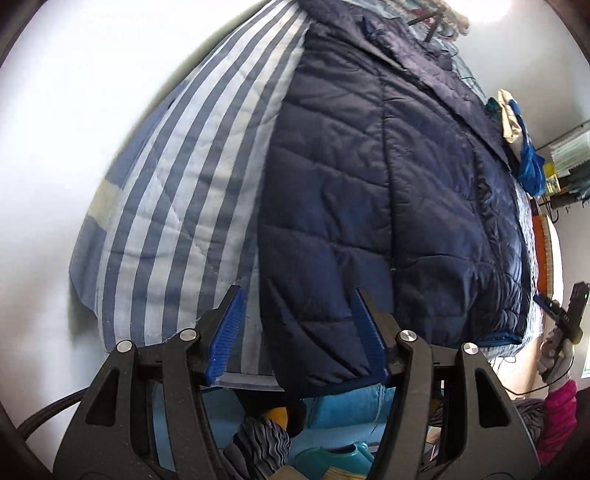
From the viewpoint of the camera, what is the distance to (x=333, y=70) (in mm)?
212

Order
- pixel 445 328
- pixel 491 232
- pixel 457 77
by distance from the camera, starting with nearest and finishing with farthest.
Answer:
pixel 445 328, pixel 491 232, pixel 457 77

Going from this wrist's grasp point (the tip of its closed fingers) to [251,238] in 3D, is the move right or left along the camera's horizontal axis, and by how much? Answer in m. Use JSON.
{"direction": "left", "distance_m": 0.032}

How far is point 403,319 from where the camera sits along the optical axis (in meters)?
0.171

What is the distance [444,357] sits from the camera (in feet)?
0.202

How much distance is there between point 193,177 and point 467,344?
19.3 centimetres

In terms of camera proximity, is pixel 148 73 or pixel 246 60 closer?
pixel 148 73

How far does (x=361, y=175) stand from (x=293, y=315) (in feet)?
0.429

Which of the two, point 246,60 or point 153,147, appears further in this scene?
point 246,60

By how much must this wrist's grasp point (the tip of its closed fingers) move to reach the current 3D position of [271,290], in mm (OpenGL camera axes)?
(-16, -2, -13)

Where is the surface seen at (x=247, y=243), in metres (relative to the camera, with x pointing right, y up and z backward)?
(-0.035, -0.007, -0.158)

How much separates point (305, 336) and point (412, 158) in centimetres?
21.9

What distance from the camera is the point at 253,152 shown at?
175 mm

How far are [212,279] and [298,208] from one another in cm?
8.0

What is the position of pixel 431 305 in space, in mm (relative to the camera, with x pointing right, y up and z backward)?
(123, -65, -173)

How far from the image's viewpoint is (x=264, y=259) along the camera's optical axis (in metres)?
0.149

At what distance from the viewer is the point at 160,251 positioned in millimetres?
136

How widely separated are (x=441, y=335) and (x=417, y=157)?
200mm

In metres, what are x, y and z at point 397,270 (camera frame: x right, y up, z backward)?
(0.087, -0.032, -0.181)

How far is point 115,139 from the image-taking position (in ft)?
0.402

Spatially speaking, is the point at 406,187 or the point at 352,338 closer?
the point at 352,338

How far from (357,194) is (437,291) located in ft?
0.383

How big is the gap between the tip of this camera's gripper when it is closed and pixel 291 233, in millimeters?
45

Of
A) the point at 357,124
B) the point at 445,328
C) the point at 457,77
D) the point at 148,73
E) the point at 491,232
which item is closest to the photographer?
the point at 148,73

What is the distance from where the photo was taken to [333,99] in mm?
199

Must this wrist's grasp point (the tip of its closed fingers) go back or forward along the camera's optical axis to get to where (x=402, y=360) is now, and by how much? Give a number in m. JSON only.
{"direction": "back", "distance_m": 0.066}

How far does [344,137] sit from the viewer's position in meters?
0.195
